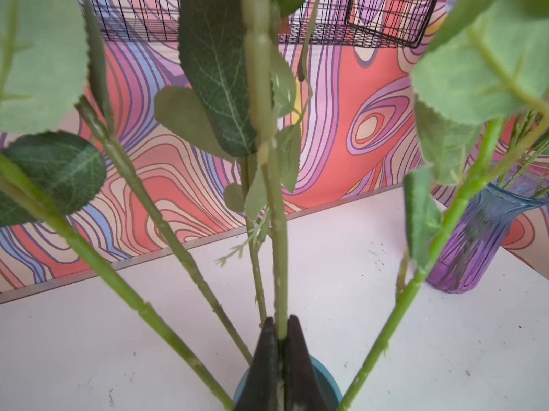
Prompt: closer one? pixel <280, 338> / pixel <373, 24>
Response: Pixel <280, 338>

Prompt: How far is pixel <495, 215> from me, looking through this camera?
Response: 34.6 cm

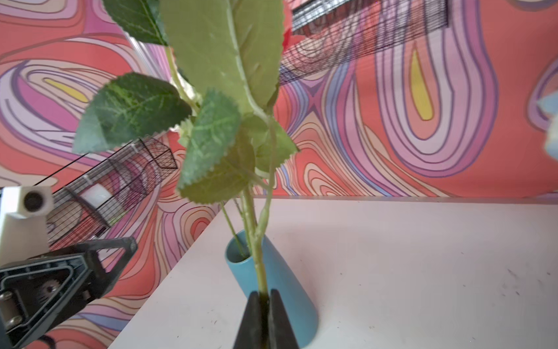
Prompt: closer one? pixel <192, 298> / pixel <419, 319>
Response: Pixel <419, 319>

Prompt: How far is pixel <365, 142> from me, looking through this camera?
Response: 58.4 cm

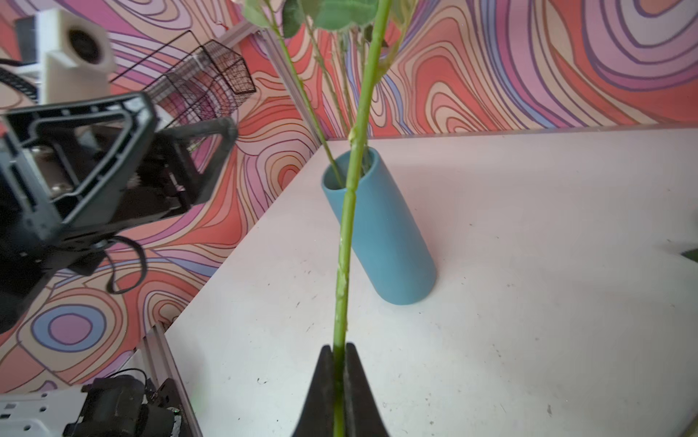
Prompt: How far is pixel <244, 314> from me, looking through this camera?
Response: 51.3 cm

